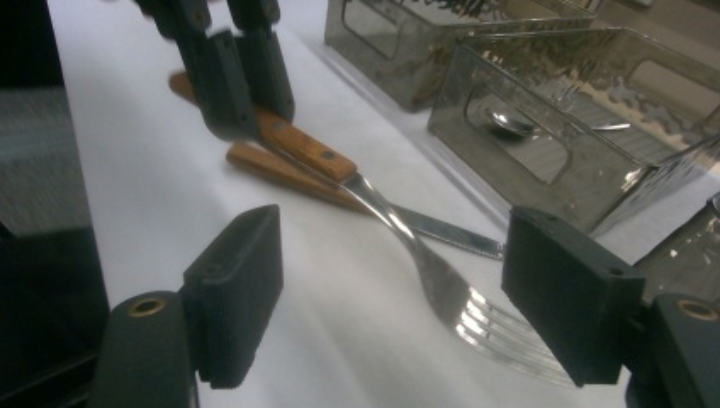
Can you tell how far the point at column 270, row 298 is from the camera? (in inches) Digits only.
4
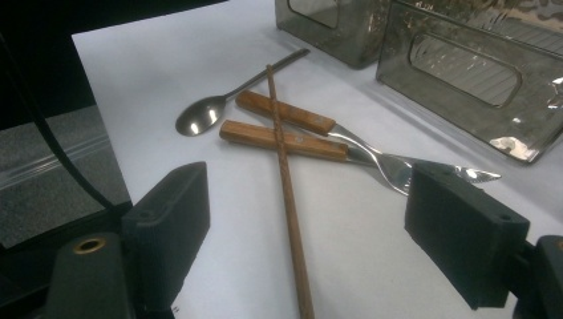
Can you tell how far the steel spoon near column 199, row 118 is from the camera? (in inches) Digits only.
10
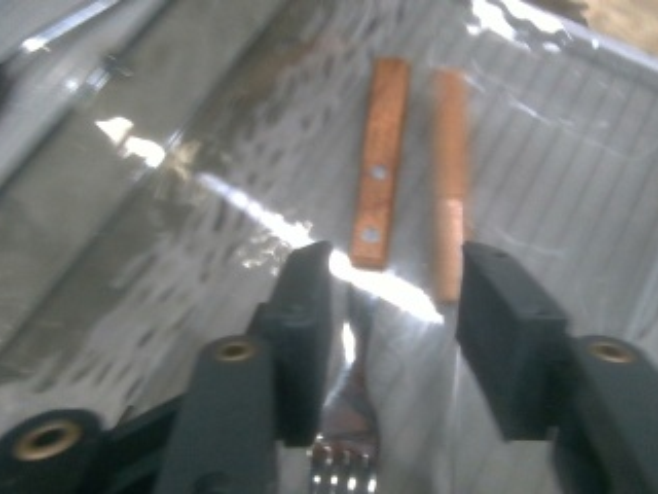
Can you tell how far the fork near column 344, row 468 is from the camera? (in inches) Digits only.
6
